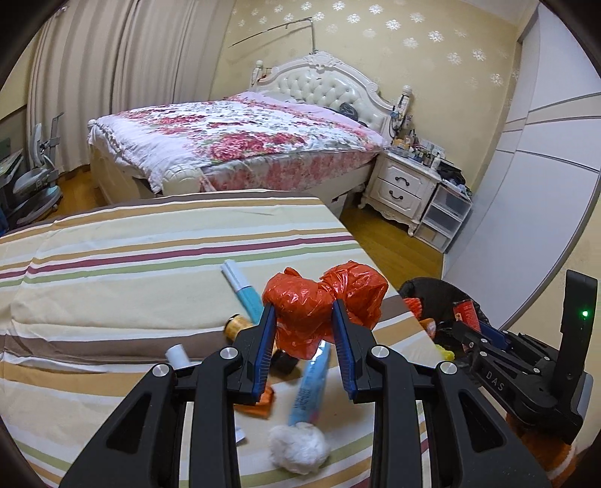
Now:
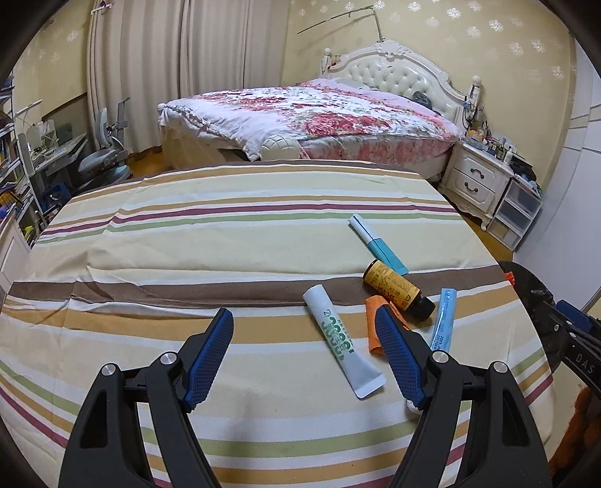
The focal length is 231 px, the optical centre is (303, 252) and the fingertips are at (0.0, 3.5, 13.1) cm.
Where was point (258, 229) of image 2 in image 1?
[138, 282]
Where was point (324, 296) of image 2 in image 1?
[183, 355]
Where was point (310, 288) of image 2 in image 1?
[171, 347]
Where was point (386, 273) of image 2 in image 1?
[240, 329]
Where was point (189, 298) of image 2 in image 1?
[84, 355]
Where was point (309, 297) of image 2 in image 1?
[170, 356]
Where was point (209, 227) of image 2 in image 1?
[100, 280]
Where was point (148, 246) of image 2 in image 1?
[54, 300]
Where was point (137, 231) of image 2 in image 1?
[46, 284]
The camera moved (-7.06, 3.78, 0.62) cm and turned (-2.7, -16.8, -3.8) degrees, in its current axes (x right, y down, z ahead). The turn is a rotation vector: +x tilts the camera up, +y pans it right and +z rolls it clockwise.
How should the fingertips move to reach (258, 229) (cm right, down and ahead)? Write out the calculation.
Same point in image 1: (138, 282)
Lens distortion: too large to triangulate
Depth ≈ 25.0 cm
Right of the camera = (x − centre x) × depth ÷ focal length = (258 − 303) × 25.0 ÷ 231 = -4.9 cm
Down from the camera = (y − centre y) × depth ÷ focal length = (229 − 252) × 25.0 ÷ 231 = -2.5 cm
From the fingertips = (right, down, depth) − fingertips = (-4.9, -2.5, 25.0) − (0.0, 3.5, 13.1) = (-4.9, -6.0, 11.9) cm
Would the fingertips close on that exact spot? no
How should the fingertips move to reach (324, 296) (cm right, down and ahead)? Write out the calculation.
Same point in image 1: (183, 355)
Lens distortion: too large to triangulate
Depth ≈ 17.6 cm
Right of the camera = (x − centre x) × depth ÷ focal length = (324 − 303) × 17.6 ÷ 231 = 1.6 cm
Down from the camera = (y − centre y) × depth ÷ focal length = (296 − 252) × 17.6 ÷ 231 = 3.4 cm
From the fingertips = (right, down, depth) − fingertips = (1.6, 3.4, 17.6) − (0.0, 3.5, 13.1) = (1.6, -0.1, 4.5) cm
Would the fingertips close on that exact spot? no
